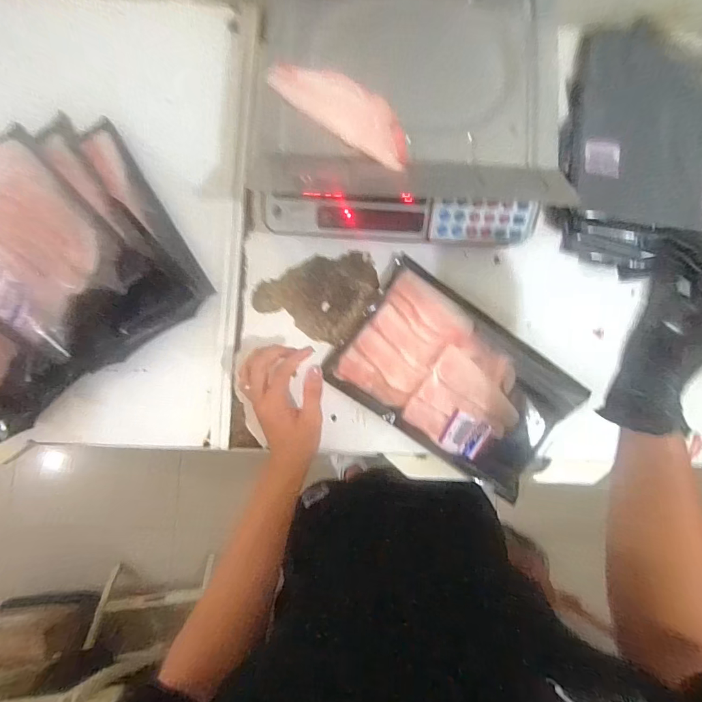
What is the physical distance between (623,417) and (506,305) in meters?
0.221

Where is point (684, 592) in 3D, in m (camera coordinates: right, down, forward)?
(0.286, 0.207, 0.340)

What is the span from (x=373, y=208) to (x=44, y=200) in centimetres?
37.3

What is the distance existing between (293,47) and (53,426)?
561mm

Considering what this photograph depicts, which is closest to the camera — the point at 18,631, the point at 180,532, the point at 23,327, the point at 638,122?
the point at 23,327

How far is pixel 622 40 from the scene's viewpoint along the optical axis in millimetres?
602

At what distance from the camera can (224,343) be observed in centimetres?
53.1

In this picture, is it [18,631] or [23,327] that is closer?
[23,327]

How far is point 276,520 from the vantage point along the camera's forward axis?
1.485 feet

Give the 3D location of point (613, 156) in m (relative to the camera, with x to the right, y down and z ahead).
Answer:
(0.377, -0.278, 0.570)

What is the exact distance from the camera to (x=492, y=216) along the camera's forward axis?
0.506m

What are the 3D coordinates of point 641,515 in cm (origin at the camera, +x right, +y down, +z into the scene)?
(26.8, 15.2, 36.7)

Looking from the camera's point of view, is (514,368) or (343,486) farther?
(343,486)

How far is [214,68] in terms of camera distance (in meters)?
0.580

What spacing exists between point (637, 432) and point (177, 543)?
5.247 feet

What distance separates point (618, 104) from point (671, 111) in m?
0.072

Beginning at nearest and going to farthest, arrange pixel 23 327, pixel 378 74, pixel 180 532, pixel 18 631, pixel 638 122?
pixel 23 327 → pixel 378 74 → pixel 638 122 → pixel 18 631 → pixel 180 532

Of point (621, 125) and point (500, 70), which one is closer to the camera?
point (500, 70)

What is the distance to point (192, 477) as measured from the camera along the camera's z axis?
1.538 metres

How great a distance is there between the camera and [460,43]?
48.1 cm

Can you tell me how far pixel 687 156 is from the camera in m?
0.568

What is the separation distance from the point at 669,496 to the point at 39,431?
705mm

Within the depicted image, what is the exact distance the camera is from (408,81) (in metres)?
0.484
